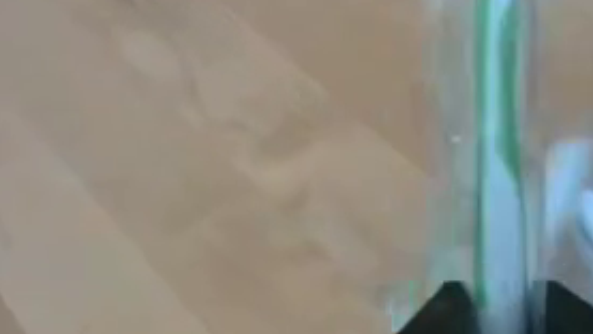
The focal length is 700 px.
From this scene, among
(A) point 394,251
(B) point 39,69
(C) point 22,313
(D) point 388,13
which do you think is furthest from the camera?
(B) point 39,69

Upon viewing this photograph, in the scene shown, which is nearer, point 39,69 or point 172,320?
point 172,320

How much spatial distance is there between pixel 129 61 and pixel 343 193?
0.12 metres

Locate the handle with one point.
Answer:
(487, 238)

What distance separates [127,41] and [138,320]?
12.6 centimetres

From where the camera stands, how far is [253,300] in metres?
0.24

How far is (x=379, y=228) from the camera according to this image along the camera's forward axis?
245mm

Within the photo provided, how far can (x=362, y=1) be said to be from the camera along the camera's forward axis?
0.969ft

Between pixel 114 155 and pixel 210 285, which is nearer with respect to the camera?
pixel 210 285

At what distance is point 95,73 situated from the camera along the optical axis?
1.025 feet

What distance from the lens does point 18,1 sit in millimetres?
345

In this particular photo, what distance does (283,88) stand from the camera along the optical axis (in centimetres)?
28.4

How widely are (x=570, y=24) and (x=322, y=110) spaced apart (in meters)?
0.10

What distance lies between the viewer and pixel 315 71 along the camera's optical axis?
28.4 cm

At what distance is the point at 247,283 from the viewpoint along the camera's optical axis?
9.78 inches

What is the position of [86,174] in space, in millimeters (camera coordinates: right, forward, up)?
(-79, 288, -3)

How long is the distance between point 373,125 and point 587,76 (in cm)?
8.4

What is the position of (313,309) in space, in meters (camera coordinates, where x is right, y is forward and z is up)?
(0.007, 0.238, -0.049)
